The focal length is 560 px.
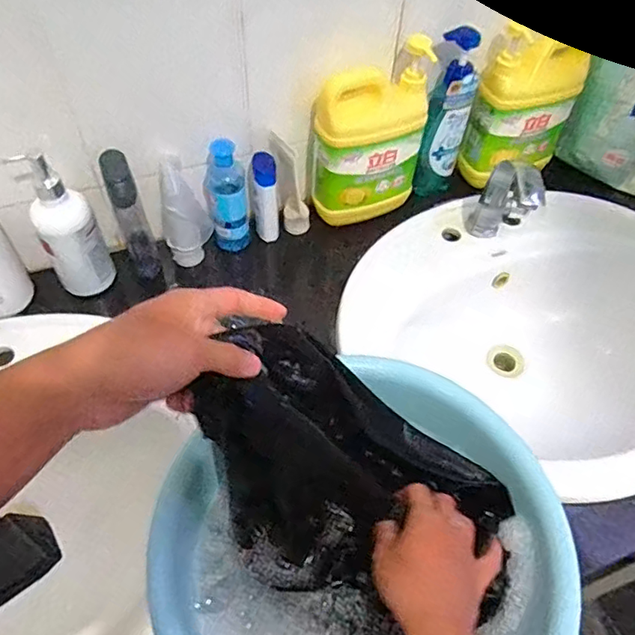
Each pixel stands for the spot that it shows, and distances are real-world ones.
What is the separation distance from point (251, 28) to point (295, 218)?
0.802 feet

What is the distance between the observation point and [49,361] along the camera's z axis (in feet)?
0.942

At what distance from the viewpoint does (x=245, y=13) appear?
602 mm

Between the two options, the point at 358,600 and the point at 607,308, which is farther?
the point at 607,308

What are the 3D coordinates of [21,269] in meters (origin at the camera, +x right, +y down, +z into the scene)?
(-0.378, -0.061, 0.709)

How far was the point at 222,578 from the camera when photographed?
0.485 m

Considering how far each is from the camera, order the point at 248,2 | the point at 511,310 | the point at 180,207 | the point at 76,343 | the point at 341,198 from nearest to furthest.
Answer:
1. the point at 76,343
2. the point at 248,2
3. the point at 180,207
4. the point at 341,198
5. the point at 511,310

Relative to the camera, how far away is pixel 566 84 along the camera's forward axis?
75.4 centimetres

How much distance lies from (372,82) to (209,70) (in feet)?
0.628

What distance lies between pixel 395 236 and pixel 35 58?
1.576 feet

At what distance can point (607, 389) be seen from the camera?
75.7 centimetres

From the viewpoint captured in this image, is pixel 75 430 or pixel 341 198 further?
pixel 341 198

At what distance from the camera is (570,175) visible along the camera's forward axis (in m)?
0.932

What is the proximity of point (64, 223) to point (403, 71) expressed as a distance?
45.1 centimetres

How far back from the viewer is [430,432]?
53.6 cm

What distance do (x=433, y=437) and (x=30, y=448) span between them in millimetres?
361

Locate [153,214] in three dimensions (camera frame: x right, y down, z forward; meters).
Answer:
(-0.214, -0.134, 0.724)

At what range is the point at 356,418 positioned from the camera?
1.586 feet

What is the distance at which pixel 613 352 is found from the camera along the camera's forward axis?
76.0cm

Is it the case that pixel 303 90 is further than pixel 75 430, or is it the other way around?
pixel 303 90

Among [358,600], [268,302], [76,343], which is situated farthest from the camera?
[358,600]

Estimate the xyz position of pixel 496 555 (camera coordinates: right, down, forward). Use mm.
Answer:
(151, 201, 467)

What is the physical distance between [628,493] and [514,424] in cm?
23.0
